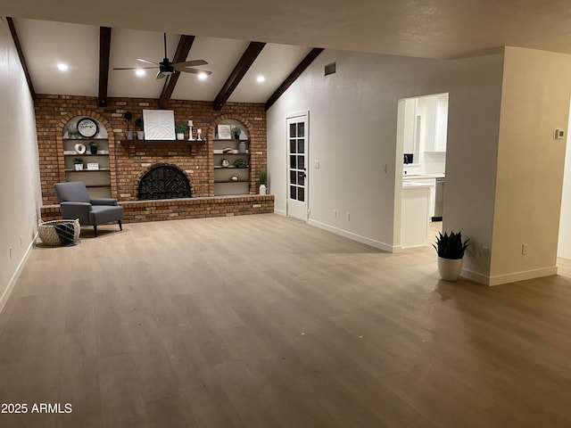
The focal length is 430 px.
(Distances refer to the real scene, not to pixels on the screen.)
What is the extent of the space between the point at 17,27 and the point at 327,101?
14.1 feet

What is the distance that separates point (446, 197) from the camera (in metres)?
4.54

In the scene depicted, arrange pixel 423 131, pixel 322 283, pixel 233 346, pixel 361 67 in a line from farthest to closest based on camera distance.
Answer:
pixel 423 131, pixel 361 67, pixel 322 283, pixel 233 346

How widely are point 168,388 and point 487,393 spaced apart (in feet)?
5.82

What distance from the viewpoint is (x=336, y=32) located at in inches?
129

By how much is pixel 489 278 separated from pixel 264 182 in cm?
569

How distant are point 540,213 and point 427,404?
2990 millimetres

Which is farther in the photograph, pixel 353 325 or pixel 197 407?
pixel 353 325

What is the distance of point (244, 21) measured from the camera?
2.99m

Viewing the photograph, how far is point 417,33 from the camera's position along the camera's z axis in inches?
130

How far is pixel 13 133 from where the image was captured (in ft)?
16.2

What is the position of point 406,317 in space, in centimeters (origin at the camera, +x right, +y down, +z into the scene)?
(96, 83, 340)

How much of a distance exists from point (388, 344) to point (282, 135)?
241 inches

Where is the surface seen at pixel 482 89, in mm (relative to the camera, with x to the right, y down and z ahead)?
(1893, -1198, 4109)

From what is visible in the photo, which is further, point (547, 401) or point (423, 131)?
point (423, 131)

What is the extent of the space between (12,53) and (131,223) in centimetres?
344

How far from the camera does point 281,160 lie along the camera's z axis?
28.2 ft

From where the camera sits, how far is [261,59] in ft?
23.5

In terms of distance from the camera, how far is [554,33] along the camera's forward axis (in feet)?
11.0

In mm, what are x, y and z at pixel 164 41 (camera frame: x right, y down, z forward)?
(-1690, -2413, 5969)

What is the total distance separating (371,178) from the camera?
580 centimetres

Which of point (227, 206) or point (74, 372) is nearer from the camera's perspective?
point (74, 372)

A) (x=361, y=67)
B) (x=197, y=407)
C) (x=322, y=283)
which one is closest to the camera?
(x=197, y=407)
